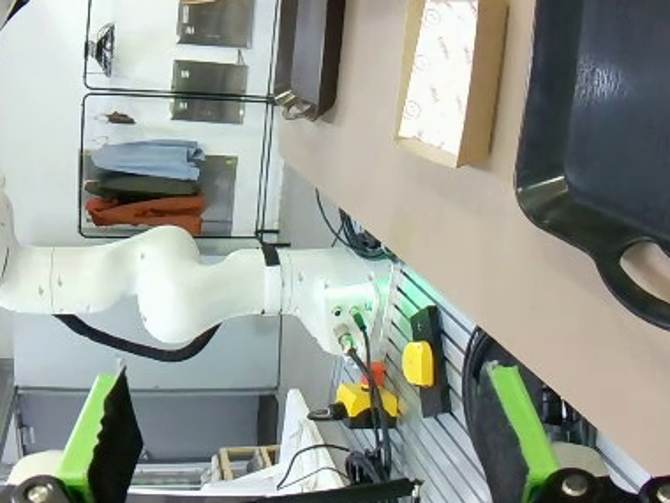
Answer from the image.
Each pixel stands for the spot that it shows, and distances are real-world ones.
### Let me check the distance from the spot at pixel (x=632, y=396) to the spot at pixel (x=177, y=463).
4.86 m

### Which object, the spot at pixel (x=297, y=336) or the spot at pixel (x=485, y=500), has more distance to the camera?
the spot at pixel (x=297, y=336)

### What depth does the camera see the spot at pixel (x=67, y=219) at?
4.09 m

